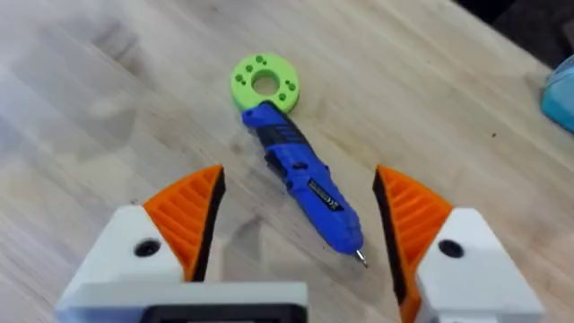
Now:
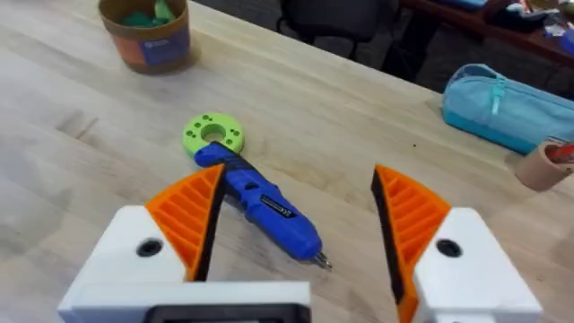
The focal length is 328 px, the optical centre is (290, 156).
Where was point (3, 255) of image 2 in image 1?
out of view
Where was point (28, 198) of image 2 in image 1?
out of view
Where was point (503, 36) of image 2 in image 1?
out of view
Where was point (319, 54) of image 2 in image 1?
out of view
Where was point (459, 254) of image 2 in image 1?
on the gripper
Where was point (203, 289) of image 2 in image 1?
on the gripper
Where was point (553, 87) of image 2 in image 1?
out of view
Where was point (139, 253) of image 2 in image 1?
on the gripper
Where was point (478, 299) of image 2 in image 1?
on the gripper
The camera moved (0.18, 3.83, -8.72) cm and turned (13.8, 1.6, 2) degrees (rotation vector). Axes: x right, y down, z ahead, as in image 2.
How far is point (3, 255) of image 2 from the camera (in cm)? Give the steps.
In image 1: out of view, so can't triangulate
Estimated depth ≈ 40.3 cm
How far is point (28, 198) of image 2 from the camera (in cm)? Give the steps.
In image 1: out of view, so can't triangulate
Estimated depth ≈ 44.0 cm
